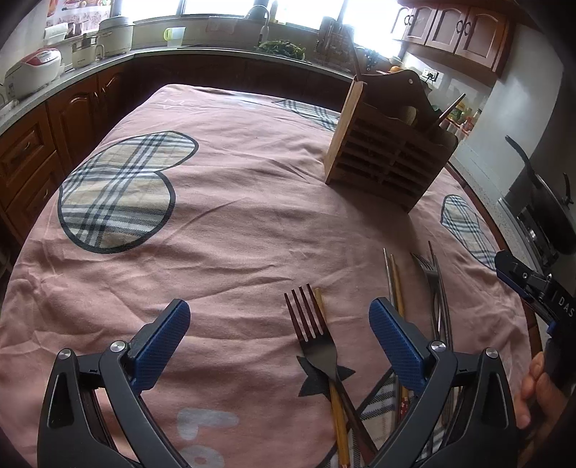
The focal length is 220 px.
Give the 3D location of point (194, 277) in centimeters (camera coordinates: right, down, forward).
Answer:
(-6.8, 3.2, 15.0)

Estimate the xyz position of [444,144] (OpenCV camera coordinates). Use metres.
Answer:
(0.209, -0.118, 0.225)

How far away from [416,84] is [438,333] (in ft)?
1.01

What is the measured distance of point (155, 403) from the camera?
87 mm

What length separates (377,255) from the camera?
0.726 ft

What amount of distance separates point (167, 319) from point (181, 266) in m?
0.07

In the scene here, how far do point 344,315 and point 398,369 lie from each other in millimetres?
93

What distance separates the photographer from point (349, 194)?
0.28m

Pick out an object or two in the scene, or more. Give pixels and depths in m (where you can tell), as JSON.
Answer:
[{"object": "table", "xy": [223, 216], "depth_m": 0.194}, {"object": "dark fork", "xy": [320, 351], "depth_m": 0.141}, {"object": "wooden chopstick", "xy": [336, 400], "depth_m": 0.119}, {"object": "holder", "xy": [389, 151], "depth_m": 0.238}, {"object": "dark pan", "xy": [548, 202]}]

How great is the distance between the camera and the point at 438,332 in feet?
0.58

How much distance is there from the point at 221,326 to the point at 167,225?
9.8cm

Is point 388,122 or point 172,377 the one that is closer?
point 172,377

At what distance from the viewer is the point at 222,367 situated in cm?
11.6

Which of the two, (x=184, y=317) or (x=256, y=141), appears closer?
(x=184, y=317)

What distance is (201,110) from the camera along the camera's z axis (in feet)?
1.13

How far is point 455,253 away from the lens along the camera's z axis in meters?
0.27

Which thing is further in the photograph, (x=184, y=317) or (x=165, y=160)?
(x=165, y=160)

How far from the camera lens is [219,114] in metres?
0.34
